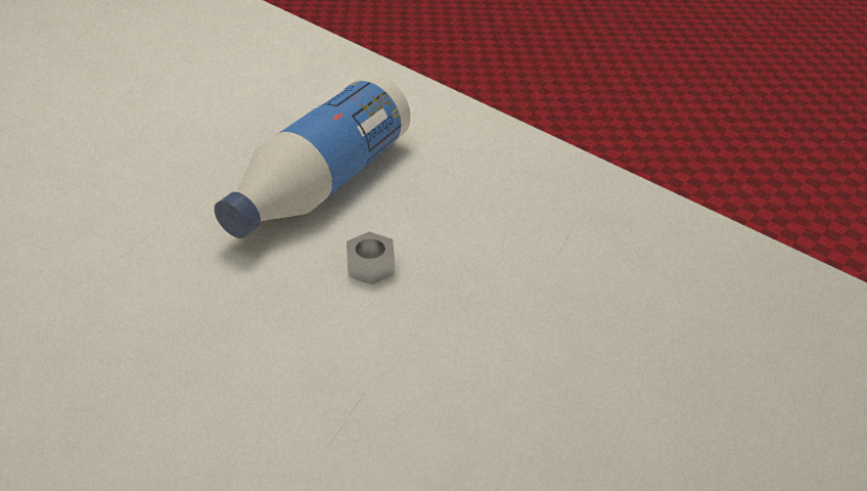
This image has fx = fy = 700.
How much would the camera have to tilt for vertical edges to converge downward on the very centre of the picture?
49°
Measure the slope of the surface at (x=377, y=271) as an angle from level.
90°
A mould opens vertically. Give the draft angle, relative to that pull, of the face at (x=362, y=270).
1°
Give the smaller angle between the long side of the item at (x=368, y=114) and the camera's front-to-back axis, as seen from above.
29°
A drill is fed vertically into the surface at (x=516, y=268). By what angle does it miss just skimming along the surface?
90°
